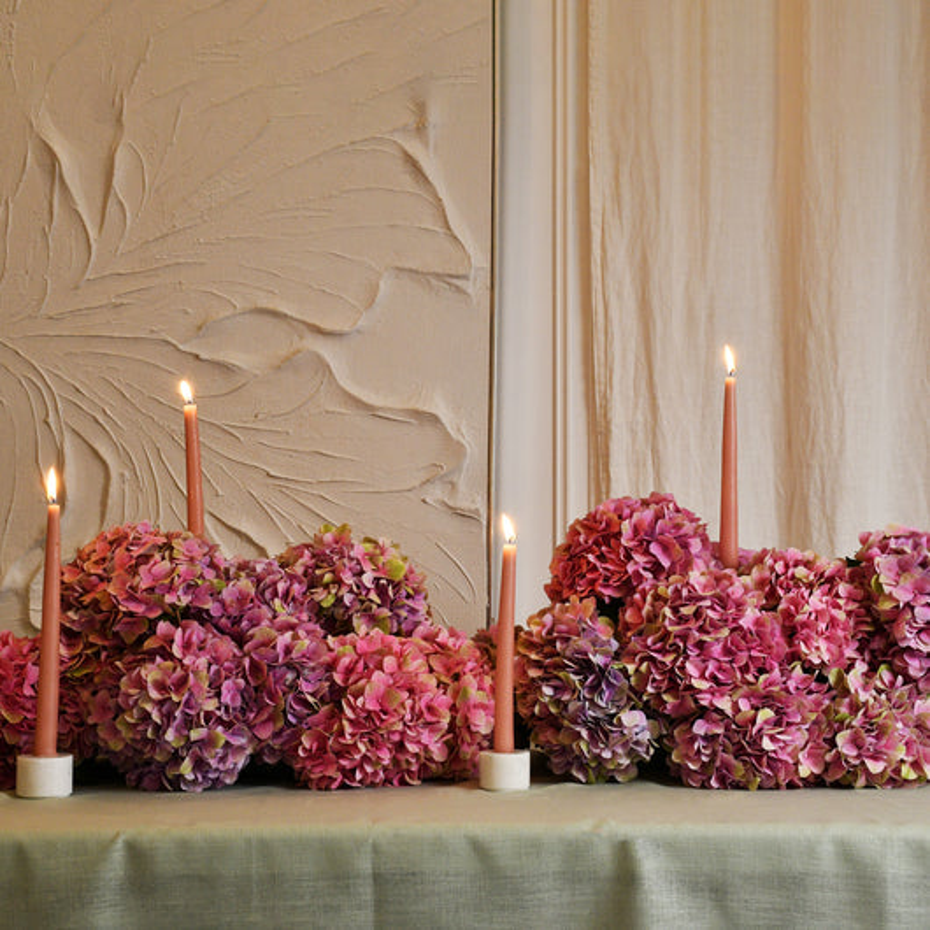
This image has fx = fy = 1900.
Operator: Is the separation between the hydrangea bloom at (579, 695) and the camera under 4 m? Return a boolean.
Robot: True
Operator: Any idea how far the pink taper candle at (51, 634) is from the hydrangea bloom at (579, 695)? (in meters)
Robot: 0.53
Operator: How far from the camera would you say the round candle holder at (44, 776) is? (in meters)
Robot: 1.84
